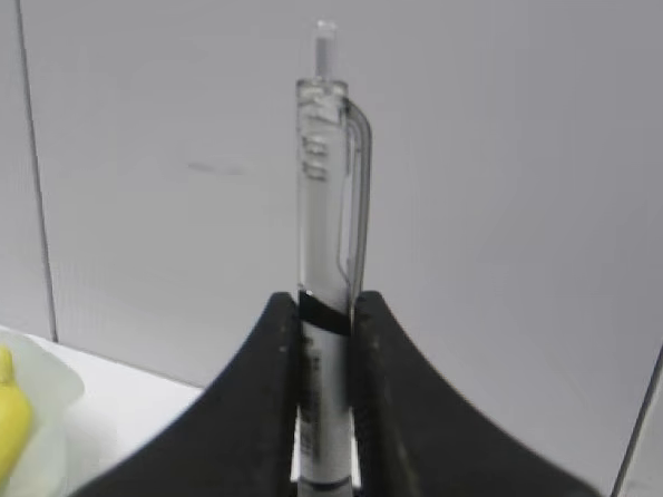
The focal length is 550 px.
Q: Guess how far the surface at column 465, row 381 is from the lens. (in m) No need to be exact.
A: approx. 0.31 meters
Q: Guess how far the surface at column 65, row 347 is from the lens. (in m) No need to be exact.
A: approx. 0.42 meters
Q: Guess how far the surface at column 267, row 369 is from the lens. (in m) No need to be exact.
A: approx. 0.09 meters
